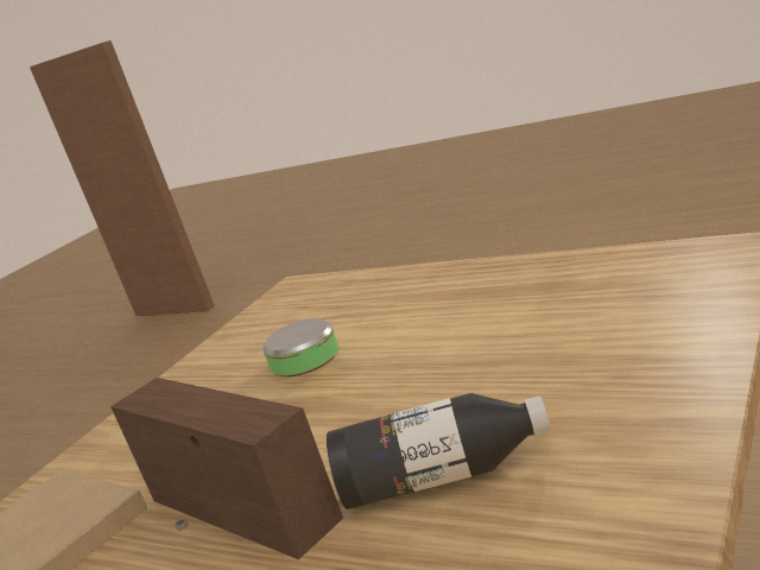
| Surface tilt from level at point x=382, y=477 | 87 degrees |
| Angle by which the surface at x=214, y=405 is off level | 0 degrees |
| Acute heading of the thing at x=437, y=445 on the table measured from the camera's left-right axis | 2 degrees |
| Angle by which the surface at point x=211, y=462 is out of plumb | 0 degrees |
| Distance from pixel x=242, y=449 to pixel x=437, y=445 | 0.15m |
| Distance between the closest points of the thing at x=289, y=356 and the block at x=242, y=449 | 0.17m |
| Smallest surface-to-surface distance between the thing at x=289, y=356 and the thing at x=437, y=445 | 0.24m |
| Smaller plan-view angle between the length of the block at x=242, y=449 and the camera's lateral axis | 41 degrees |
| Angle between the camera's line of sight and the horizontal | 20 degrees |
